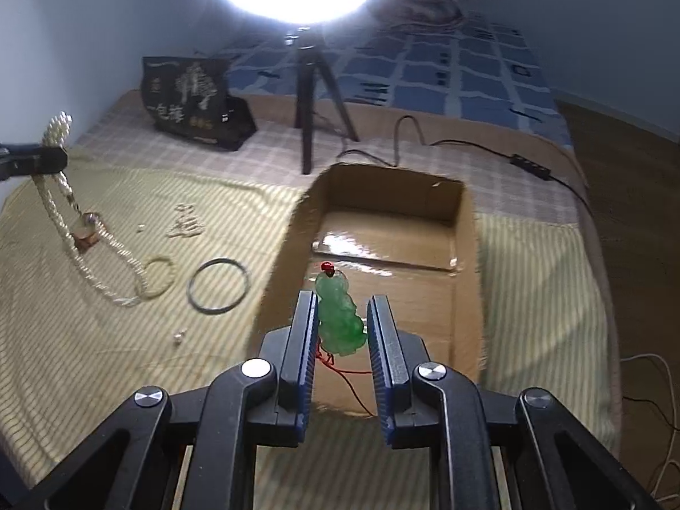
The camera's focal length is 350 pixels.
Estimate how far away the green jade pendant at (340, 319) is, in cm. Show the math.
Actual span: about 3.4 cm
Endpoints: (331, 263), (346, 355)
Apparent span = sqrt((346 - 331)^2 + (355 - 263)^2) = 93 px
Depth = focal length * actual span / apparent span = 350 * 3.4 / 93 = 12.8 cm
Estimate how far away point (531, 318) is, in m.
0.308
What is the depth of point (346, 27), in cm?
109.8
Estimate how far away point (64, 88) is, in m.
0.546
